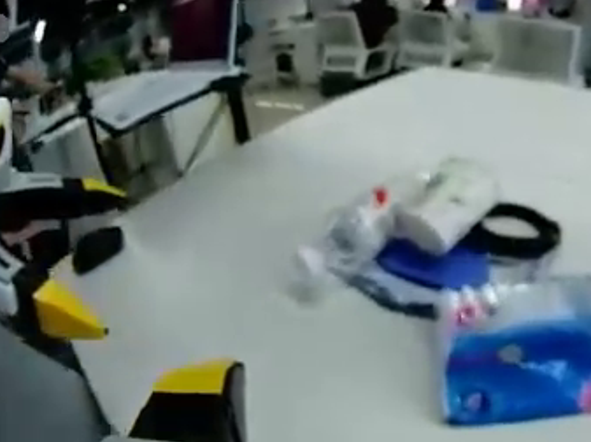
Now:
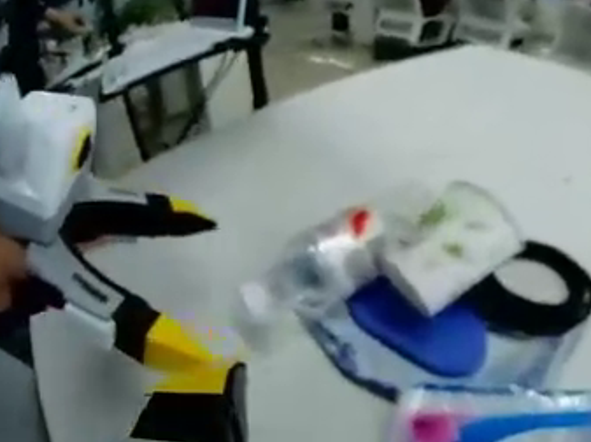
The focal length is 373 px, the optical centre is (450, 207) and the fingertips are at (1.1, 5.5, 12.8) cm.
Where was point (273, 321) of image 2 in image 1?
[318, 281]
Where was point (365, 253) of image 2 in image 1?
[388, 217]
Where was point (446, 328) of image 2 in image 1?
[455, 263]
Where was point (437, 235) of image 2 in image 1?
[442, 192]
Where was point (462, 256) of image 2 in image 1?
[462, 204]
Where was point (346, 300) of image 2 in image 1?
[375, 257]
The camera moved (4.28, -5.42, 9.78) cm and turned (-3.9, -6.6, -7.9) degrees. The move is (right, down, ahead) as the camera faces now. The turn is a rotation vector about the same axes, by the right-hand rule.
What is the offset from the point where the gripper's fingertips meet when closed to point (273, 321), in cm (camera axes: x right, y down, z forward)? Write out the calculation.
In image 1: (318, 281)
Lens distortion: too large to triangulate
Depth by eye ≈ 25.6 cm
Right of the camera ≈ -13.8 cm
Down from the camera ≈ 8.8 cm
From the fingertips = (right, down, depth) - fingertips = (-13.8, 8.8, 25.6) - (1.1, 5.5, 12.8) = (-14.9, 3.3, 12.8) cm
Would closing now pinch that exact spot? no
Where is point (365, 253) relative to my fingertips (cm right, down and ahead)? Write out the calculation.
In image 1: (388, 217)
Lens distortion: small
Corrected for the turn = (388, 217) rotated by (3.9, 6.6, 7.9) degrees = (432, 186)
Disparity in x = 432 - 365 = 67 px
Pixels from centre = 432 - 450 = -18 px
Depth = (focal length * move right - pixels from centre * move ahead) / disparity = (373 * 4.28 - (-18) * 9.78) / 67 = (1596.44 - (-176.04)) / 67 = 1772.48 / 67 = 26.5 cm
Right of the camera = (x - centre x) * depth / focal length = (365 - 450) * 26.5 / 373 = -6.0 cm
Down from the camera = (y - centre y) * depth / focal length = (253 - 207) * 26.5 / 373 = 3.3 cm
From the fingertips = (right, down, depth) - fingertips = (-6.0, 3.3, 26.5) - (1.1, 5.5, 12.8) = (-7.1, -2.2, 13.7) cm
Would closing now pinch that exact spot? no
